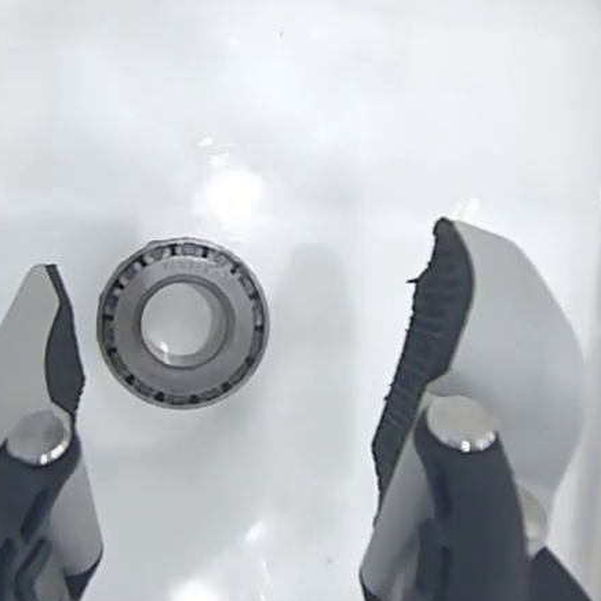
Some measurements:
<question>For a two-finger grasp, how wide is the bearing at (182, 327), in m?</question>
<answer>approx. 0.037m</answer>
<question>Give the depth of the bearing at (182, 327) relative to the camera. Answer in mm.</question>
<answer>approx. 154mm</answer>
